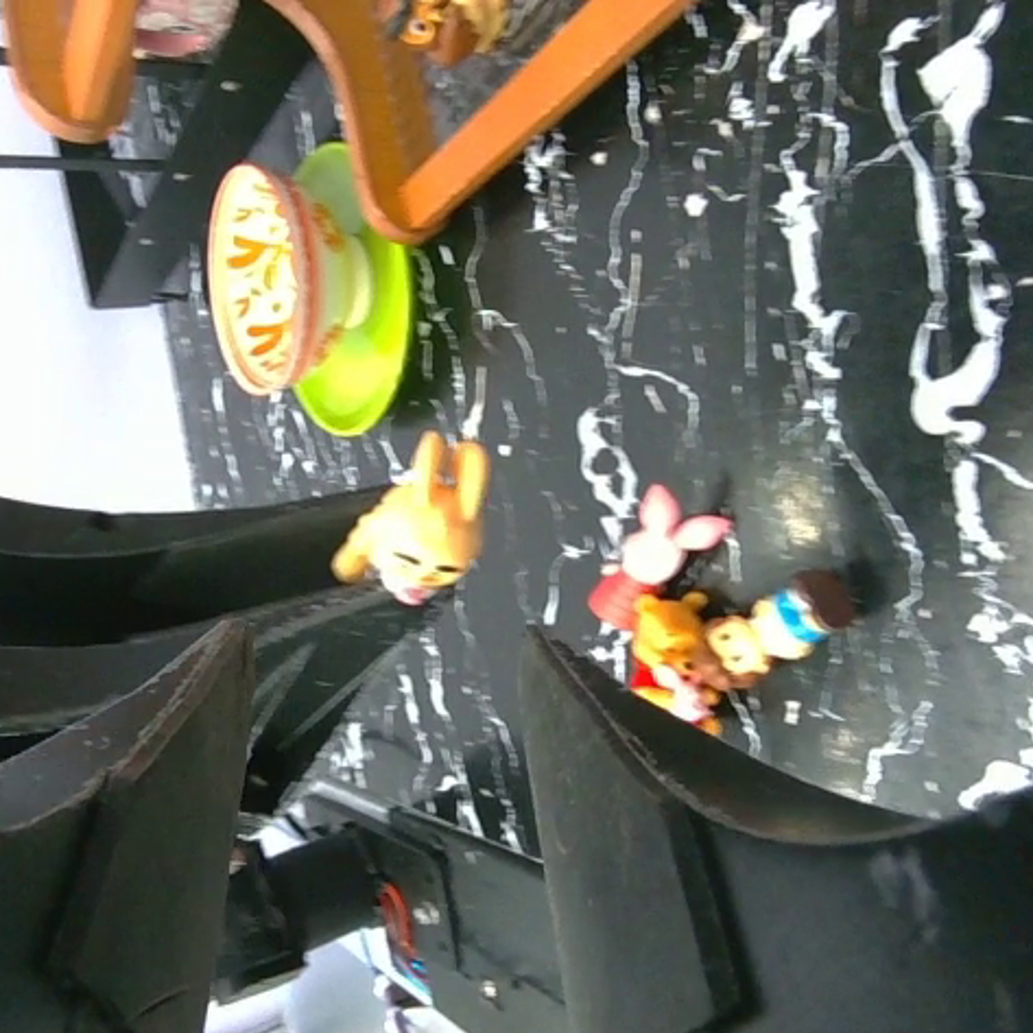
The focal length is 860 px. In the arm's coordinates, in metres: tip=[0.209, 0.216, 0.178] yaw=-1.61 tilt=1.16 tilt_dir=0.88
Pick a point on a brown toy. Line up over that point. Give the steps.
Brown toy: pixel (422, 536)
Where the gripper would land: (932, 521)
Error right in the image ≈ -0.027 m
Error up in the image ≈ 0.010 m
Image right, in the arm's axes = (cos(yaw), sin(yaw)) = (cos(-1.61), sin(-1.61)) = (-0.039, -0.999)
Image up, in the arm's axes = (-sin(yaw), cos(yaw)) = (0.999, -0.039)
Move = error right × image right + error up × image up = -0.027 × (-0.039, -0.999) + 0.010 × (0.999, -0.039) = (0.011, 0.027) m
Goal = tip + move = (0.209, 0.216) + (0.011, 0.027) = (0.220, 0.243) m
Length of the move = √(0.011² + 0.027²) = 0.029 m
Lined up before moving (within 0.02 m)? 0.029 ≥ 0.02, so no
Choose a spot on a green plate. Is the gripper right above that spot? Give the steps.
Green plate: pixel (346, 394)
Where the gripper would land: (932, 521)
Error right in the image ≈ -0.316 m
Error up in the image ≈ 0.004 m
Image right, in the arm's axes = (cos(yaw), sin(yaw)) = (cos(-1.61), sin(-1.61)) = (-0.039, -0.999)
Image up, in the arm's axes = (-sin(yaw), cos(yaw)) = (0.999, -0.039)
Move = error right × image right + error up × image up = -0.316 × (-0.039, -0.999) + 0.004 × (0.999, -0.039) = (0.016, 0.316) m
Goal = tip + move = (0.209, 0.216) + (0.016, 0.316) = (0.225, 0.532) m
Length of the move = √(0.016² + 0.316²) = 0.316 m
Lined up (within 0.02 m)? 0.316 ≥ 0.02, so no
